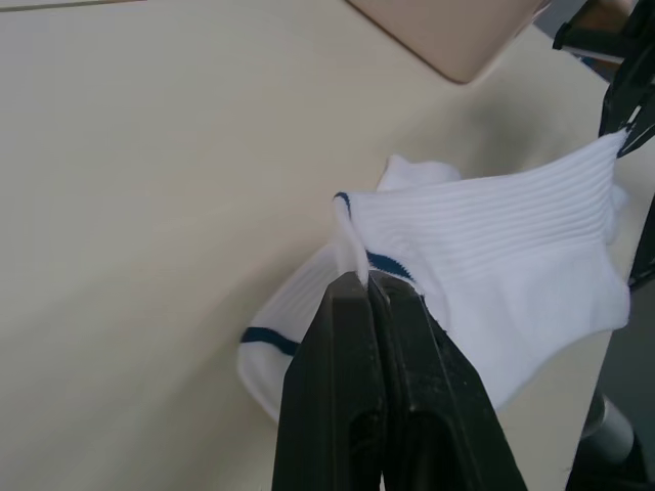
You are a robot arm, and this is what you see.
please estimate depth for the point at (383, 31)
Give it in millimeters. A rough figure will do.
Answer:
About 405 millimetres.
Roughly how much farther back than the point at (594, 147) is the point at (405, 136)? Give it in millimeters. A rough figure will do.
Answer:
That's about 135 millimetres.
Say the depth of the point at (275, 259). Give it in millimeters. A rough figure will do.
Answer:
The camera is 201 millimetres from the point at (275, 259).
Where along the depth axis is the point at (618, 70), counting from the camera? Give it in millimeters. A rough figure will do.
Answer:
Maybe 207 millimetres.
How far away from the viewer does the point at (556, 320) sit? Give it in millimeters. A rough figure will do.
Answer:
Approximately 164 millimetres.
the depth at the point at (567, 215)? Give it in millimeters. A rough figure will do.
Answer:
Looks like 171 millimetres.
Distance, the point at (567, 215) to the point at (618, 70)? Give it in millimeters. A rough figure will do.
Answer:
Straight line: 97 millimetres.
